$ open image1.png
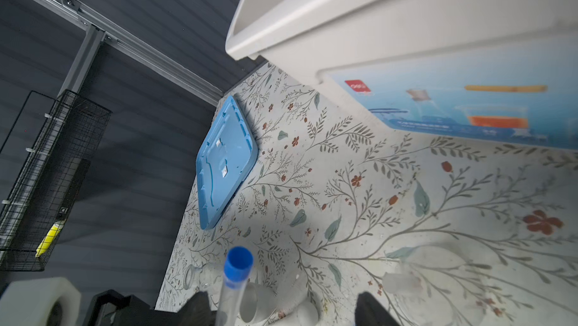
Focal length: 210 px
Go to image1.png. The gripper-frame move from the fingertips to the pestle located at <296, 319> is 2 centimeters right, 14 centimeters down and 8 centimeters forward.
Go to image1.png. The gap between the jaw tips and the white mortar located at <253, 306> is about 20 centimeters.
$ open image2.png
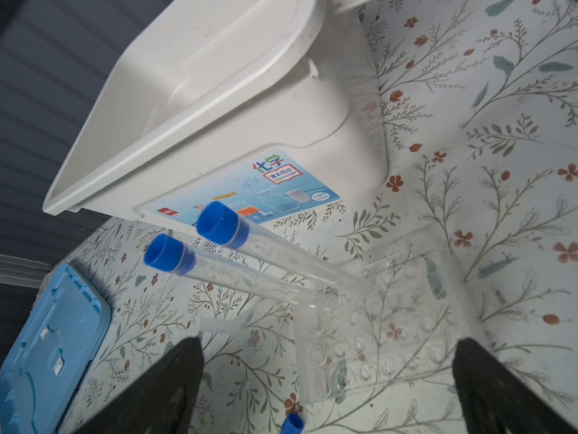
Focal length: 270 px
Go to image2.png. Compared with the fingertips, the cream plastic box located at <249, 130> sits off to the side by 5 centimeters left.
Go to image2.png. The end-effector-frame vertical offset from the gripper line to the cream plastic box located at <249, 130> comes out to 4 centimeters up.
